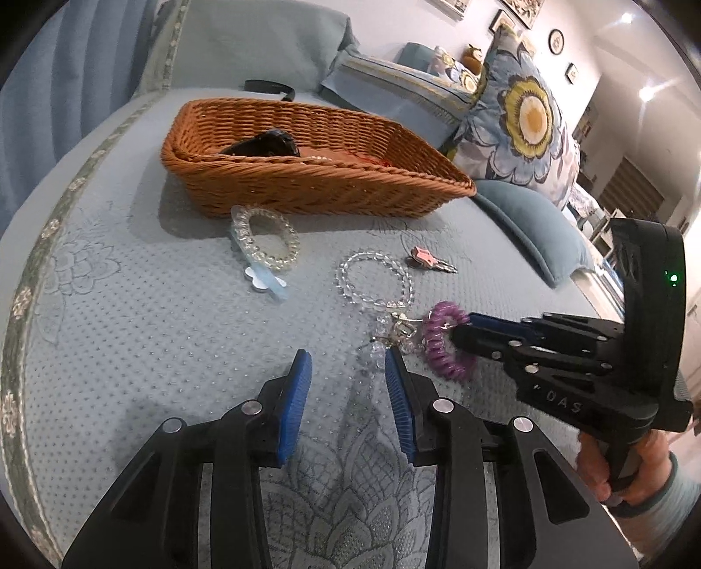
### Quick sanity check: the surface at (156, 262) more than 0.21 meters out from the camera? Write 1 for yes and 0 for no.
0

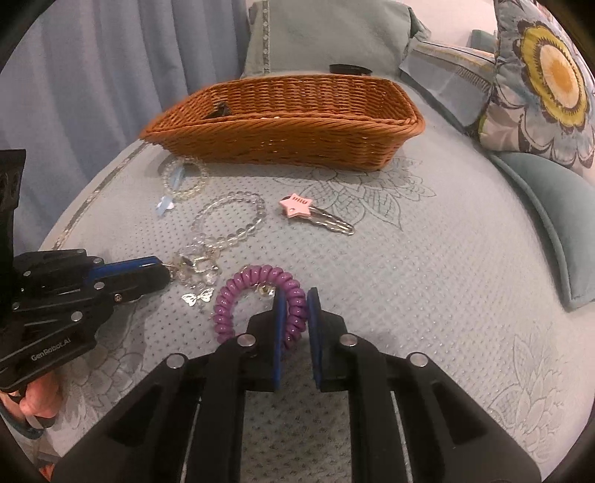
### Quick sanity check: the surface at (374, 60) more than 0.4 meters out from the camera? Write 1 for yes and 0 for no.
1

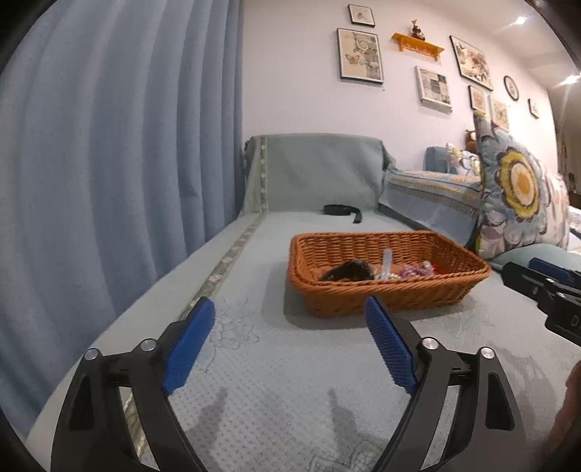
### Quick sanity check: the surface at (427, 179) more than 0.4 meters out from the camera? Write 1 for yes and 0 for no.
1

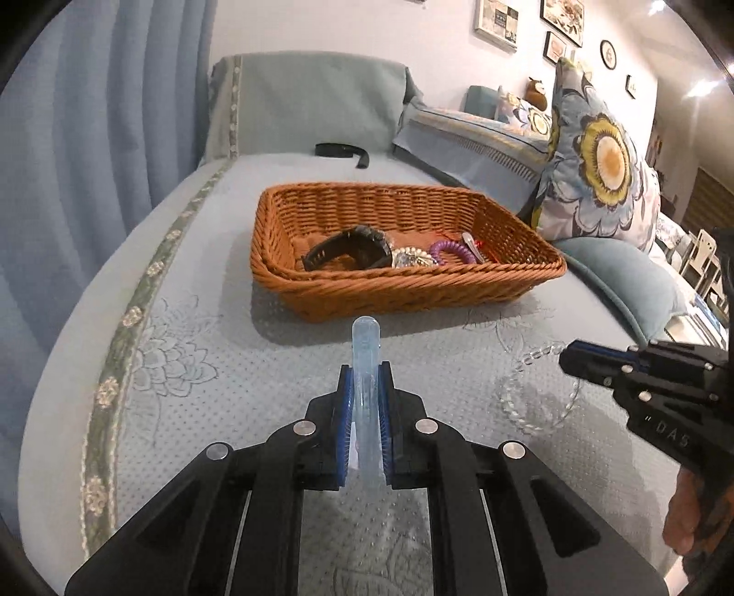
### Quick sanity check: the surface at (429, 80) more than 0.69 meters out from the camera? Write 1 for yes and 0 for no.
1

